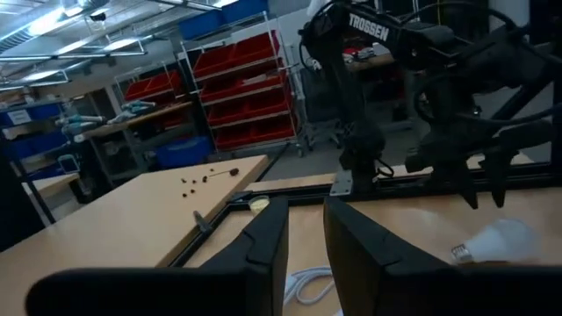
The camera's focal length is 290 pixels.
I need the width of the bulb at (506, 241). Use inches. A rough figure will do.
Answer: ~2 in
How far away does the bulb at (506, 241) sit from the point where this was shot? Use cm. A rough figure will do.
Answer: ~38 cm
